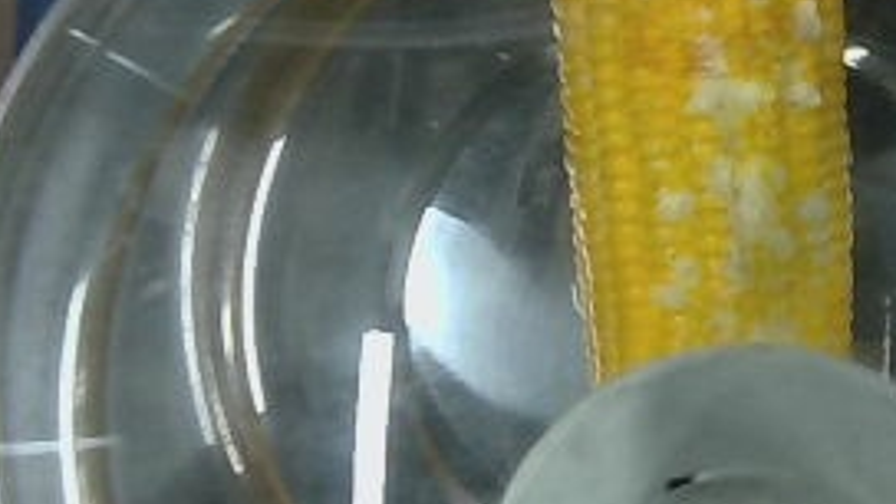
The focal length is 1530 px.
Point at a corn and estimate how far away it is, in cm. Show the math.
Position in the image: (703, 67)
Edges: (567, 122), (846, 98)
Size in the image = √((846 - 567)² + (122 - 98)²) = 280 px
True size ≈ 4.5 cm
Distance from the camera = focal length × true size / size in the image = 1530 × 4.5 / 280 = 24.6 cm
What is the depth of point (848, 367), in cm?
19.9
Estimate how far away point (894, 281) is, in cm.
33.7
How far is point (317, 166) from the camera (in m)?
0.293
